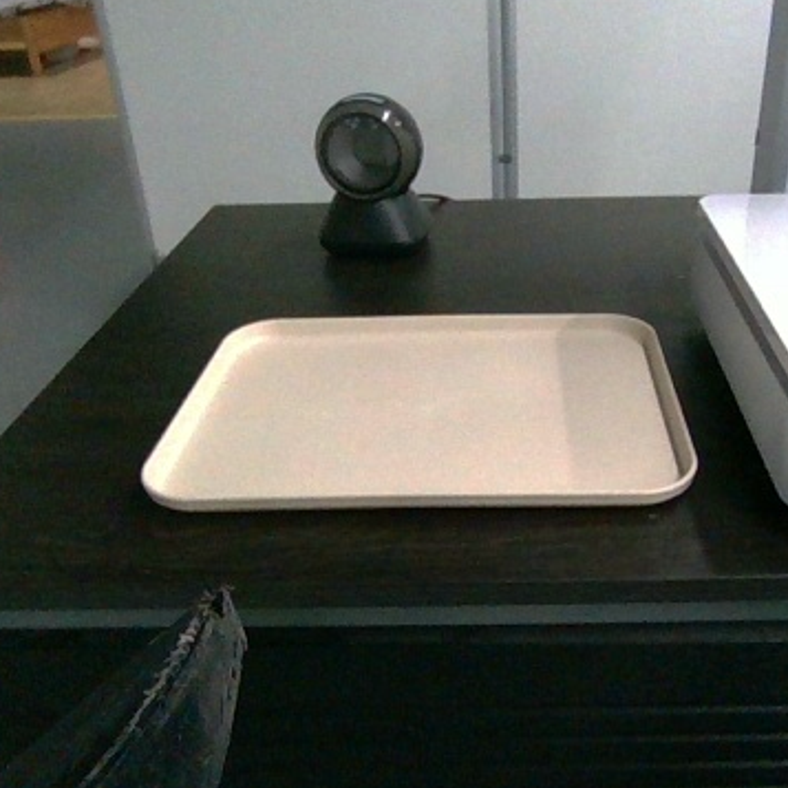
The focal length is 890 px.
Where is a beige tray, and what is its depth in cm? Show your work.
Pixel: (347, 409)
Endpoints: (176, 414), (677, 408)
Size in the image = sqrt((677 - 176)**2 + (414 - 408)**2) = 501 px
Physical size ~ 29.9 cm
Depth = focal length * physical size / size in the image = 890 * 29.9 / 501 = 53.1 cm
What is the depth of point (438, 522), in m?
0.454
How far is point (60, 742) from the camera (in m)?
0.075
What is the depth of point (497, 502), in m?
0.455
